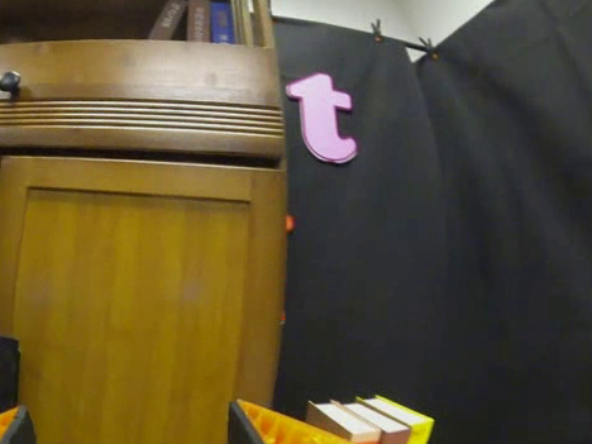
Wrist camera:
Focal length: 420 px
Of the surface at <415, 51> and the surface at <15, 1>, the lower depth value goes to the surface at <15, 1>.
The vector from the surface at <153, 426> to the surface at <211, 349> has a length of 0.100 m.
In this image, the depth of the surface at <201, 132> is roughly 0.372 m.
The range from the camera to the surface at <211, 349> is 0.338 m.
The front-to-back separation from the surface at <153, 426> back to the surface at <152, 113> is 0.050 m.
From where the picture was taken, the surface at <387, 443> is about 0.422 m away.
